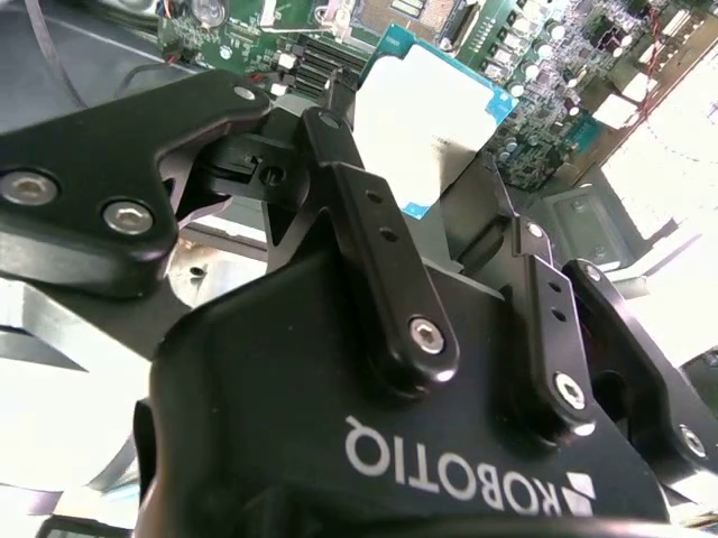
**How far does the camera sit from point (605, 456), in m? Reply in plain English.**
That's 0.068 m.

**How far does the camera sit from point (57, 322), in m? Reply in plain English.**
Its depth is about 0.064 m.

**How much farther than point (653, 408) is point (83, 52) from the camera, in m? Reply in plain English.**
Roughly 0.182 m.

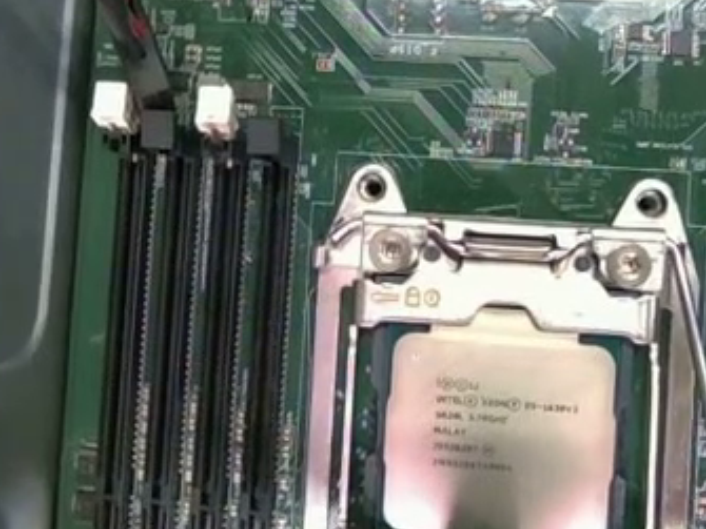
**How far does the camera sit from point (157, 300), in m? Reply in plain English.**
That's 0.174 m.

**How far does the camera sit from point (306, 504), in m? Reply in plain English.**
Its depth is about 0.174 m.

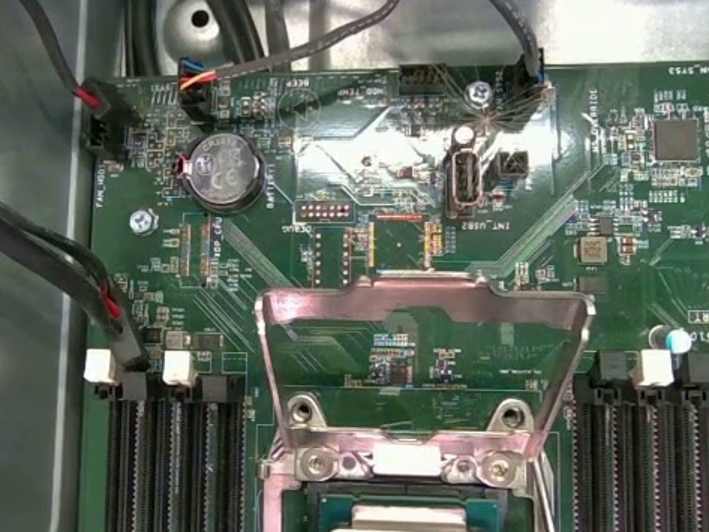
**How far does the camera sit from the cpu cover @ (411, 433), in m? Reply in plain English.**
That's 0.157 m.

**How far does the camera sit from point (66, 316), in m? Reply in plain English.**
Its depth is about 0.159 m.

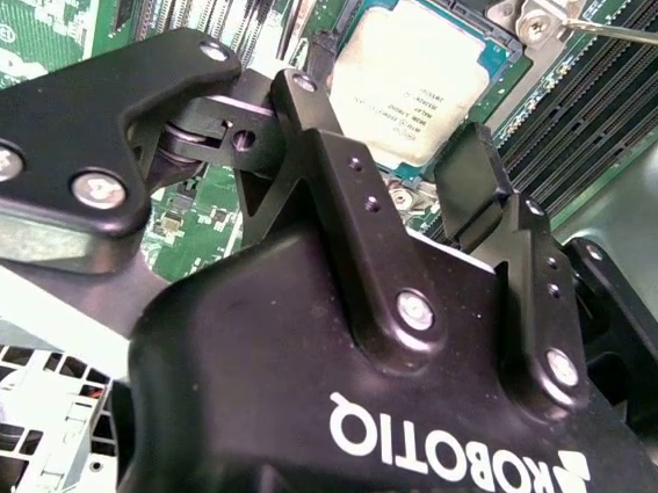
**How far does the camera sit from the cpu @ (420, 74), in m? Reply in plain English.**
That's 0.133 m.

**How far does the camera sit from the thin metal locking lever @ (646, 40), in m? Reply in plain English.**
Its depth is about 0.101 m.

